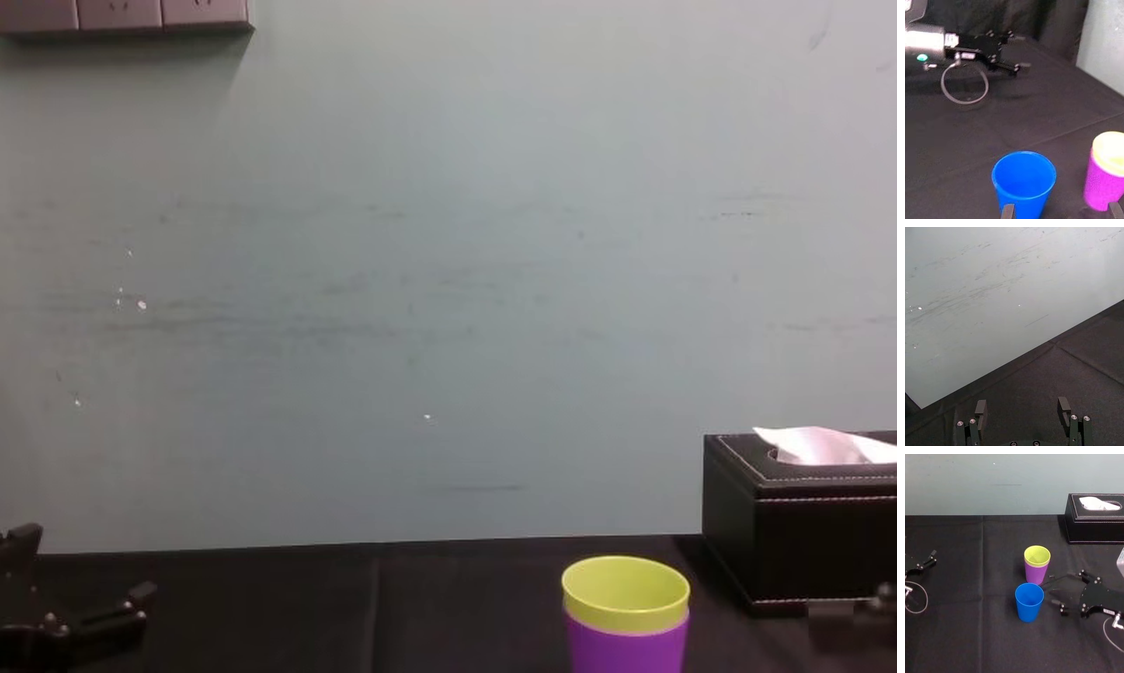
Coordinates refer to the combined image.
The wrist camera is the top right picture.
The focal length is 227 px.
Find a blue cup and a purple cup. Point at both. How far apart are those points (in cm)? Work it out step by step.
Blue cup: at (1025, 187), depth: about 28.3 cm
Purple cup: at (1105, 188), depth: about 26.4 cm
Offset in the image plane: about 9.5 cm
Depth offset = 28.3 - 26.4 = 1.9 cm
Straight-line distance = sqrt(offset in the image plane^2 + depth offset^2) = sqrt(9.5^2 + 1.9^2) = 9.7 cm
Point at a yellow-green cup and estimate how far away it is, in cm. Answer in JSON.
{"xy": [1120, 154], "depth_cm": 25.7}
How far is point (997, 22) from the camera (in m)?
0.80
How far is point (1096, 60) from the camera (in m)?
0.97
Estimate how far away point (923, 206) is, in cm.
27.5
